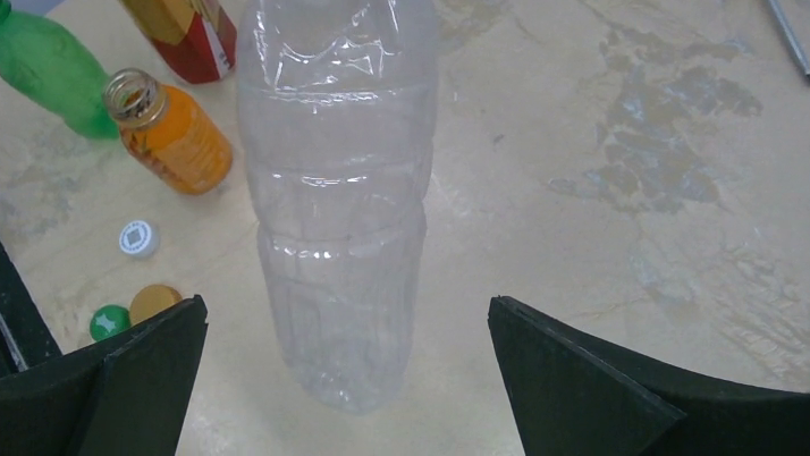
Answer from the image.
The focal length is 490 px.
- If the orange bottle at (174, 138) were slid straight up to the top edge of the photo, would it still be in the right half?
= no
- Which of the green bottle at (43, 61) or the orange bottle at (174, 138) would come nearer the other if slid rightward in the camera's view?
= the green bottle
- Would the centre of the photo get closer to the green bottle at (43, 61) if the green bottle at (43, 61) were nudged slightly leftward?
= no
